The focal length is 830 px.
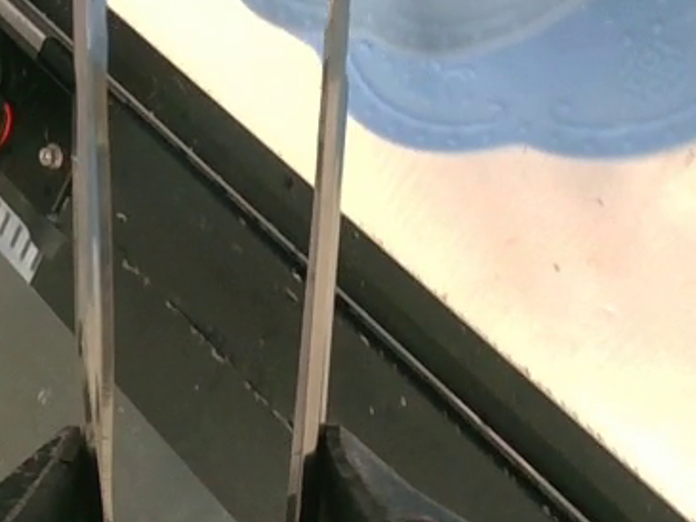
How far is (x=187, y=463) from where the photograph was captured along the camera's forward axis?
0.432 m

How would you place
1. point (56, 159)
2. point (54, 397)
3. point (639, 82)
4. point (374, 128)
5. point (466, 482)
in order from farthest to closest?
point (54, 397)
point (56, 159)
point (466, 482)
point (374, 128)
point (639, 82)

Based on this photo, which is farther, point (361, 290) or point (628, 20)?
point (361, 290)

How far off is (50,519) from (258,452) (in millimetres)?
317

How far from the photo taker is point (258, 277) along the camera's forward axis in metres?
0.404

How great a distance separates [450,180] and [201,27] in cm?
14.5

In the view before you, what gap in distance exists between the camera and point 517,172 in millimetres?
342

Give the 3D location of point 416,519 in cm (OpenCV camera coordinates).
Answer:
(0.8, 3.1, 9.8)

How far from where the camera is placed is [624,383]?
0.331 meters

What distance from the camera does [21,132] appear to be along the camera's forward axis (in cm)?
45.6

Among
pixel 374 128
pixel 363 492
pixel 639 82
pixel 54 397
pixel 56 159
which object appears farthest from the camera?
pixel 54 397

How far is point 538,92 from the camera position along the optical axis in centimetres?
32.6

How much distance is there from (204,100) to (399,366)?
0.162 m

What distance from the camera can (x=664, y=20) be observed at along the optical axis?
1.021ft

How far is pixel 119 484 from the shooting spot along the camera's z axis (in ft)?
1.496

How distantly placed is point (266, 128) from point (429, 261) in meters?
0.100

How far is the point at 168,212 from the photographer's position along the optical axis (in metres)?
0.424

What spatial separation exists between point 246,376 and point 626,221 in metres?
0.187

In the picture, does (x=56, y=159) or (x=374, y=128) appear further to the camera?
(x=56, y=159)

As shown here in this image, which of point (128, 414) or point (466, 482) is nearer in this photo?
point (466, 482)

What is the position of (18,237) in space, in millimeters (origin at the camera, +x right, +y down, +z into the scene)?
(-197, -15, 472)

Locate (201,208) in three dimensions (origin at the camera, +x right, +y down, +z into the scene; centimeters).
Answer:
(-7.5, -2.7, 41.5)

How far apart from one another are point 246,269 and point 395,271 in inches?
3.09
